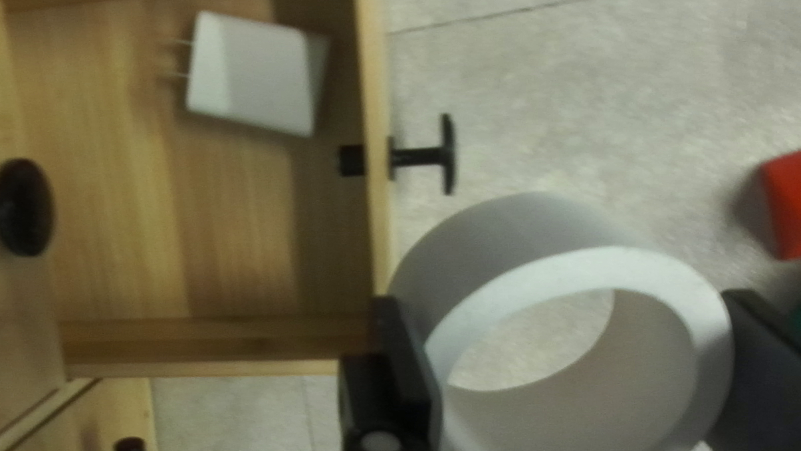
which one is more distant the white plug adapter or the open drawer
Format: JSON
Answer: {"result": "open drawer"}
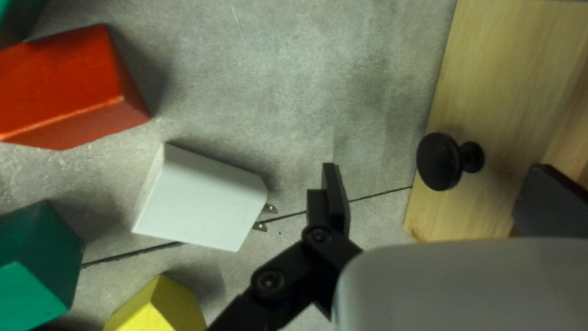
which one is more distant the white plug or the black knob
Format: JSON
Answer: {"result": "black knob"}
